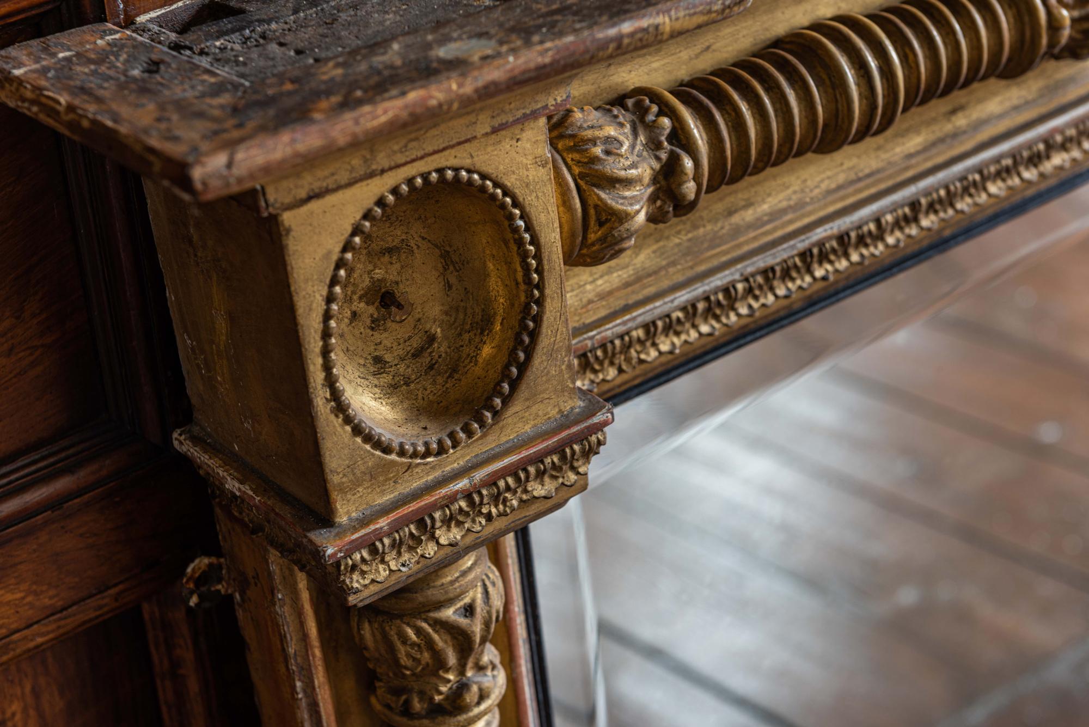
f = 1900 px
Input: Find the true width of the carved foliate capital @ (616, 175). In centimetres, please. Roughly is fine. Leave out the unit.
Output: 5
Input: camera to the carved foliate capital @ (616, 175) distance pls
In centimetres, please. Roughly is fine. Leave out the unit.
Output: 59
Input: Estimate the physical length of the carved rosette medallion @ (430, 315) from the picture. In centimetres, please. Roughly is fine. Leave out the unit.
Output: 9
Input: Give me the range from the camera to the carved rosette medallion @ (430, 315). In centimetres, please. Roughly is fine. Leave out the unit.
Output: 56
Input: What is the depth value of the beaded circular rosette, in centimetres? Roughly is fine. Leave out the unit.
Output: 57
